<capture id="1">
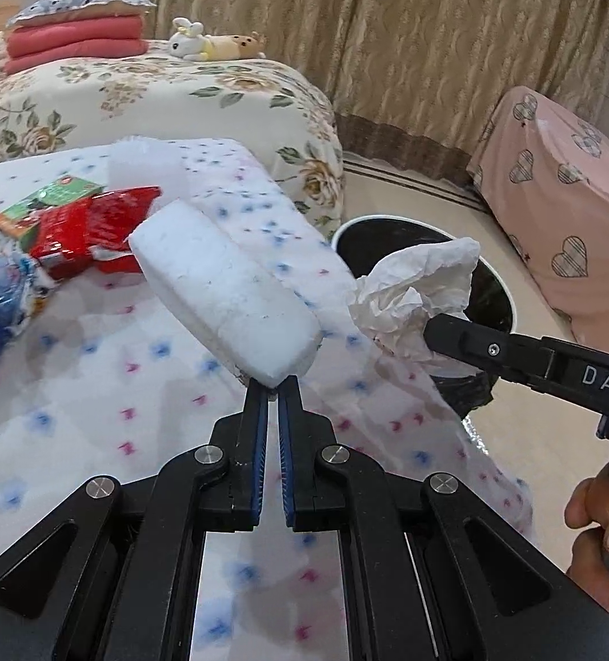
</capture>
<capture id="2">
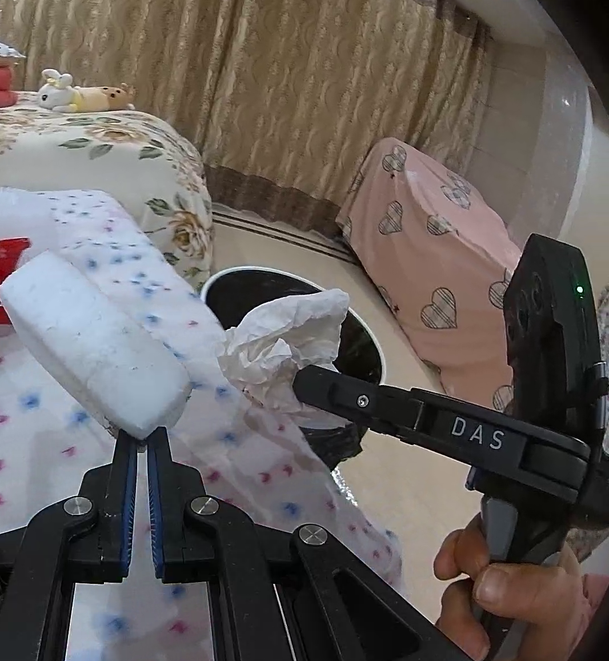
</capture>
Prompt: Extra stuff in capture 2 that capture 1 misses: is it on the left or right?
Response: right

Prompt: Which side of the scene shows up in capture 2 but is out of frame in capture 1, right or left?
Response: right

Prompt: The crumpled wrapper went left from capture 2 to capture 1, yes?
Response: no

